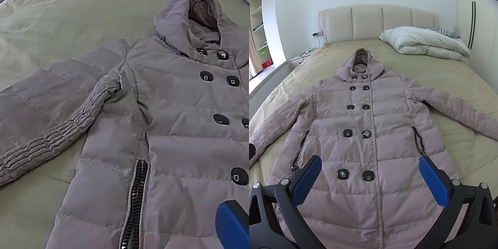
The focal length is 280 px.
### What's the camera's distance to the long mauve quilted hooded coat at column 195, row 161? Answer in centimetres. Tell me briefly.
The depth is 33.0 centimeters.

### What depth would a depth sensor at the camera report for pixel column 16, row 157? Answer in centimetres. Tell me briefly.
I'd estimate 31.1 centimeters.

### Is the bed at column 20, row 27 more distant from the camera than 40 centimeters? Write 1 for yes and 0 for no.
1

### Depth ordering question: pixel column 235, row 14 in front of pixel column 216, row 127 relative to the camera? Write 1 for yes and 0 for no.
0

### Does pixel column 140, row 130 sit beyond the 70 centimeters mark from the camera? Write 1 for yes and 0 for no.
0

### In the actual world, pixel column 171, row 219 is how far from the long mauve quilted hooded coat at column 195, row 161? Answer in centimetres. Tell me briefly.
I get 9.0 centimeters.

